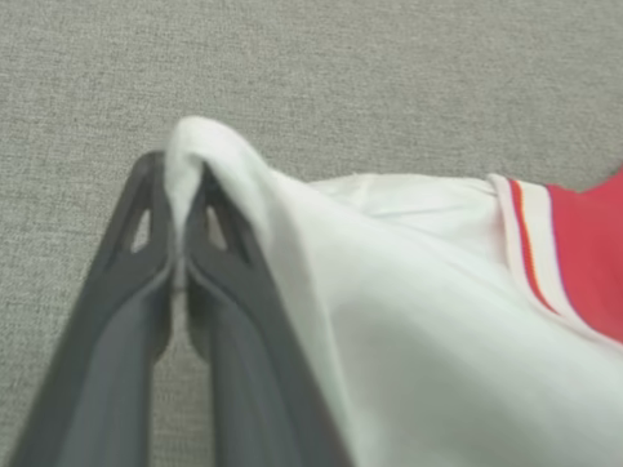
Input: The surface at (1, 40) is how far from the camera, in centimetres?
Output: 22.1 cm
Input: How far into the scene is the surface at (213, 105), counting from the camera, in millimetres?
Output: 228 mm
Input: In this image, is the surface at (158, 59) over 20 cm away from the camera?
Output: yes
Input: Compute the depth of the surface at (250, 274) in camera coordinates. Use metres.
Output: 0.080 m
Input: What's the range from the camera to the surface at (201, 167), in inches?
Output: 3.5 in
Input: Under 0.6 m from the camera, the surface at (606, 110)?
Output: yes
